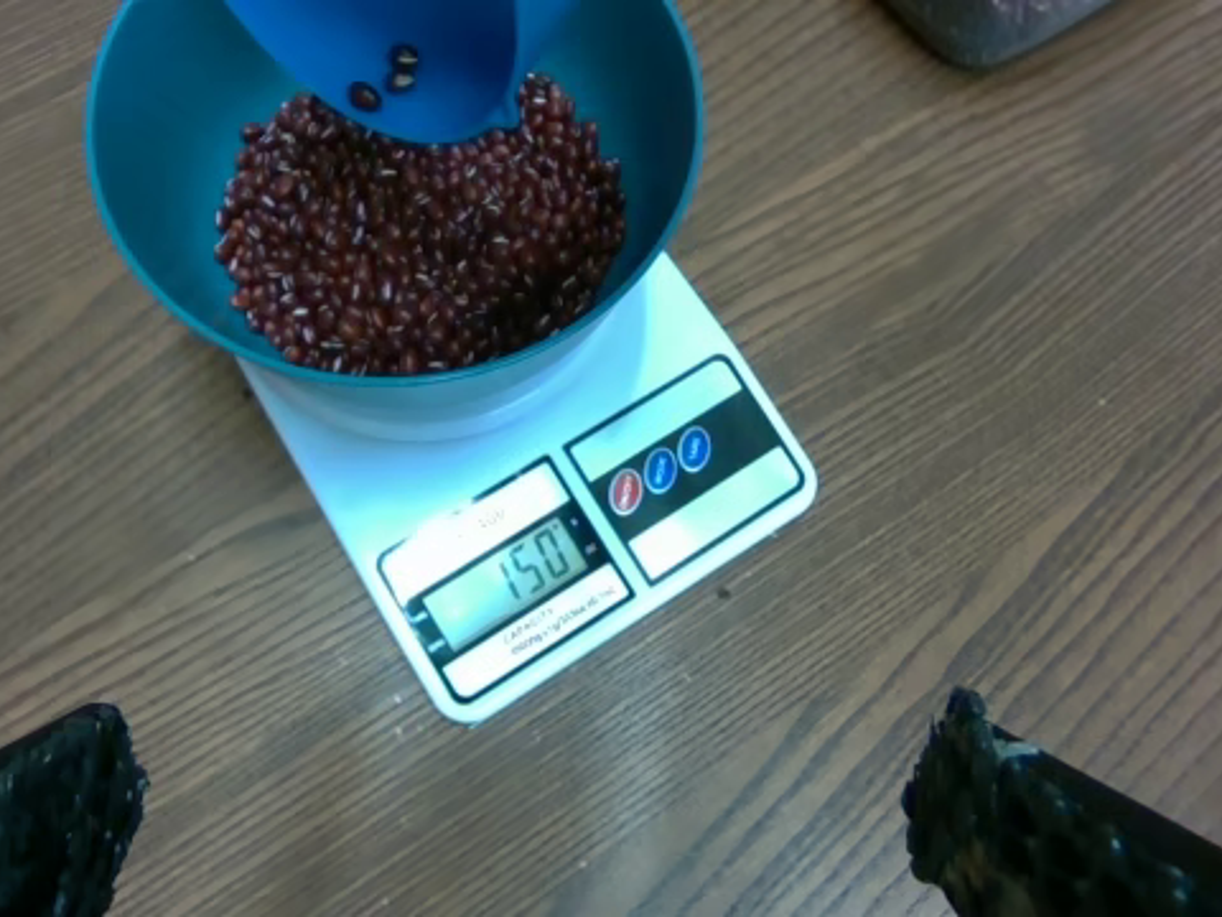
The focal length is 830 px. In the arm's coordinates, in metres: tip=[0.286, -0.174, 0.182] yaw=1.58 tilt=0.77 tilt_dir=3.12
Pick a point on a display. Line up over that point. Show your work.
Display: pixel (535, 564)
Going straight down, the gripper lands at: (519, 737)
Offset right in the picture ≈ 0.005 m
Offset up in the picture ≈ 0.055 m
Picture right, in the arm's axes = (cos(yaw), sin(yaw)) = (cos(1.58), sin(1.58)) = (-0.009, 1.000)
Picture up, in the arm's axes = (-sin(yaw), cos(yaw)) = (-1.000, -0.009)
Move = offset right × picture right + offset up × picture up = 0.005 × (-0.009, 1.000) + 0.055 × (-1.000, -0.009) = (-0.055, 0.005) m
New position = tip + move = (0.286, -0.174) + (-0.055, 0.005) = (0.231, -0.169) m
Distance to move = √((-0.055)² + 0.005²) = 0.055 m
Already lined up (within 0.02 m)? 0.055 ≥ 0.02, so no
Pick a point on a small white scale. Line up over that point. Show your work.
Small white scale: pixel (535, 510)
Going straight down, the gripper lands at: (519, 737)
Offset right in the picture ≈ 0.004 m
Offset up in the picture ≈ 0.073 m
Picture right, in the arm's axes = (cos(yaw), sin(yaw)) = (cos(1.58), sin(1.58)) = (-0.009, 1.000)
Picture up, in the arm's axes = (-sin(yaw), cos(yaw)) = (-1.000, -0.009)
Move = offset right × picture right + offset up × picture up = 0.004 × (-0.009, 1.000) + 0.073 × (-1.000, -0.009) = (-0.073, 0.003) m
New position = tip + move = (0.286, -0.174) + (-0.073, 0.003) = (0.213, -0.171) m
Distance to move = √((-0.073)² + 0.003²) = 0.073 m
Already lined up (within 0.02 m)? 0.073 ≥ 0.02, so no
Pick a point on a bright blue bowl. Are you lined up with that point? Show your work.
Bright blue bowl: pixel (187, 77)
Going straight down, the gripper lands at: (519, 737)
Offset right in the picture ≈ -0.106 m
Offset up in the picture ≈ 0.192 m
Picture right, in the arm's axes = (cos(yaw), sin(yaw)) = (cos(1.58), sin(1.58)) = (-0.009, 1.000)
Picture up, in the arm's axes = (-sin(yaw), cos(yaw)) = (-1.000, -0.009)
Move = offset right × picture right + offset up × picture up = -0.106 × (-0.009, 1.000) + 0.192 × (-1.000, -0.009) = (-0.191, -0.108) m
New position = tip + move = (0.286, -0.174) + (-0.191, -0.108) = (0.095, -0.282) m
Distance to move = √((-0.191)² + (-0.108)²) = 0.219 m
Lined up (within 0.02 m)? 0.219 ≥ 0.02, so no
